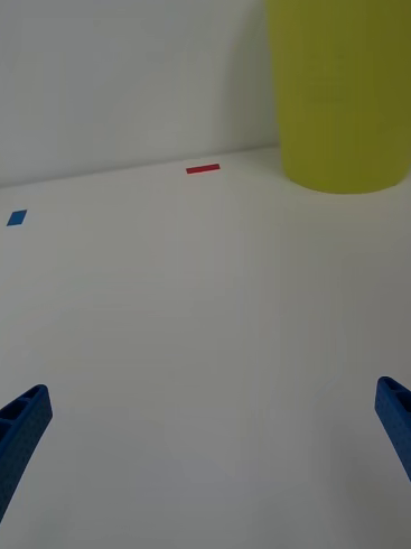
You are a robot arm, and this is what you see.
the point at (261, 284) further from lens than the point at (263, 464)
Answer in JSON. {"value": true}
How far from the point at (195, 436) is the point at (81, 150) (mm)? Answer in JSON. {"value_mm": 455}
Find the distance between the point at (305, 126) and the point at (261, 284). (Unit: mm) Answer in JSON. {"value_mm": 192}
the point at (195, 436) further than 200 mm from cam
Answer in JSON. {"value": true}
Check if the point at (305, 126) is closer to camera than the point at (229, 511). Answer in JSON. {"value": false}
